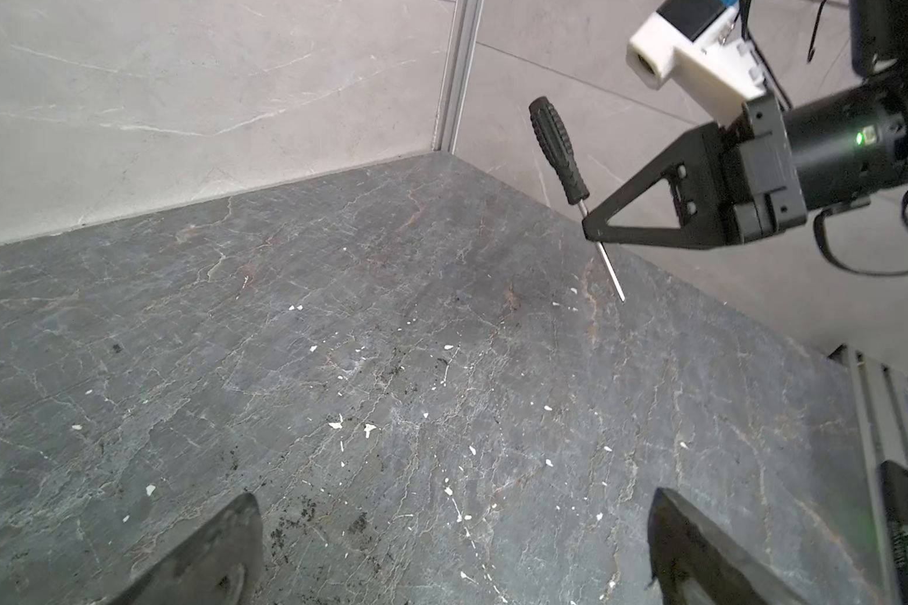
### Gripper-to-screwdriver at (548, 124) alignment offset, please. A rough figure will do.
Right: 67mm, up: 67mm

### Along the gripper's forward direction, how far do the fingertips have left to the screwdriver at (548, 124)? A rough figure will do.
229mm

